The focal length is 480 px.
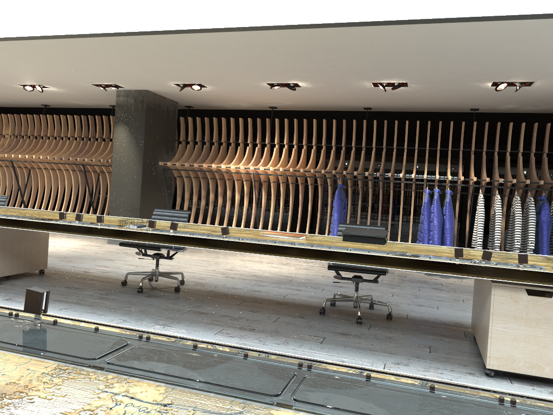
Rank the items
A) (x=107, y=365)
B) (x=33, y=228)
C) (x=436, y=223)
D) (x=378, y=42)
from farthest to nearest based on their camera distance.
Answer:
(x=436, y=223), (x=378, y=42), (x=33, y=228), (x=107, y=365)

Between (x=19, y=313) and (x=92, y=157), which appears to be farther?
(x=92, y=157)

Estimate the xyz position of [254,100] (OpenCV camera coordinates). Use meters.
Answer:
(-0.41, -1.81, 8.74)

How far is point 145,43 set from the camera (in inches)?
222

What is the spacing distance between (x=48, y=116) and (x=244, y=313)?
27.2ft

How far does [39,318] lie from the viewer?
1262 millimetres

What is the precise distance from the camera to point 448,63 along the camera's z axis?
223 inches

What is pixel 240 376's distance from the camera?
3.21ft

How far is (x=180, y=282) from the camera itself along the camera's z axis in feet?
18.0

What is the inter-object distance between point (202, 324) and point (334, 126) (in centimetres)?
556

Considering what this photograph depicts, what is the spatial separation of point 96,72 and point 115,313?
4.50 metres

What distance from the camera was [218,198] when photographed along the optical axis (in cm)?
942

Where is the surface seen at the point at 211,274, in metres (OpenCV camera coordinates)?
(-0.85, 0.98, 6.29)

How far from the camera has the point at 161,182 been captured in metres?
9.06

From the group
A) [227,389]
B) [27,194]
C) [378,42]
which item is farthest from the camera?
[27,194]

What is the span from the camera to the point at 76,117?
34.0 ft

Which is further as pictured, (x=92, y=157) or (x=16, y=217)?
(x=92, y=157)

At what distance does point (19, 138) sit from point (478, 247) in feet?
32.6

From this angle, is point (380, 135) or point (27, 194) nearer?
point (27, 194)

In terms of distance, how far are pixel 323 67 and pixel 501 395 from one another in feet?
18.4

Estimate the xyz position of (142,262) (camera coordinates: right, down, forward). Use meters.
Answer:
(-1.91, 0.91, 6.84)

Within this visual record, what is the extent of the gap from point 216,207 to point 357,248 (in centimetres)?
1362

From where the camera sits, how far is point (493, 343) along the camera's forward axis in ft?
10.4
